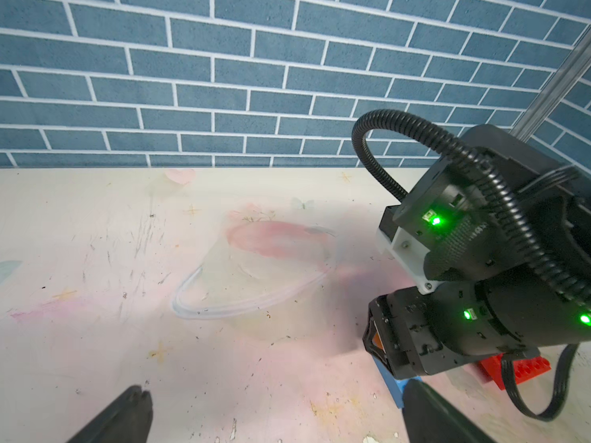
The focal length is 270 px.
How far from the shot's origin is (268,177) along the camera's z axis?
0.52 metres

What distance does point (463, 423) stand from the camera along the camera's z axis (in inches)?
2.81

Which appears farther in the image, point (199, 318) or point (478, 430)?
point (199, 318)

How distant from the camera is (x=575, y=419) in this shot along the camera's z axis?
0.32 meters

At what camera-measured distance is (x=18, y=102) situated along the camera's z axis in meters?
0.38

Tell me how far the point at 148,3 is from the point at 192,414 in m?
0.47

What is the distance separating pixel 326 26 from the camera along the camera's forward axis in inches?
17.33

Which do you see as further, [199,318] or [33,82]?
[33,82]

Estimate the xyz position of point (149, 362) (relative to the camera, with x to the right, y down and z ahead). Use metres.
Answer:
(-0.151, 0.136, 0.259)

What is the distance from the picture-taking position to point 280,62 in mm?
453

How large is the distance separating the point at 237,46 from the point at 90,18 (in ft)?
0.64

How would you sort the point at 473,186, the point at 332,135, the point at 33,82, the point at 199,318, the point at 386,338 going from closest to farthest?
the point at 473,186 → the point at 386,338 → the point at 199,318 → the point at 33,82 → the point at 332,135

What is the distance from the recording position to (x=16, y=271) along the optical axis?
292 millimetres

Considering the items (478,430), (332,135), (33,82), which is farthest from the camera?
(332,135)

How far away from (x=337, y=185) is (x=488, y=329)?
1.298 ft

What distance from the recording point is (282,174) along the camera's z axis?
1.749 feet

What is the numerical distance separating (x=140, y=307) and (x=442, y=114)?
2.204 ft

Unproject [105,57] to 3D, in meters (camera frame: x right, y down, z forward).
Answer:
(-0.274, -0.220, 0.377)

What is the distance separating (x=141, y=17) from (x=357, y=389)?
516mm

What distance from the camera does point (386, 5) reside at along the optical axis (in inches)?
17.64

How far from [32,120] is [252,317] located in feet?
1.47

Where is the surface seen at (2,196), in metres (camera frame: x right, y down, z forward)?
(-0.426, -0.034, 0.359)

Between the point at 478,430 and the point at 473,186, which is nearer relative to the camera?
the point at 478,430
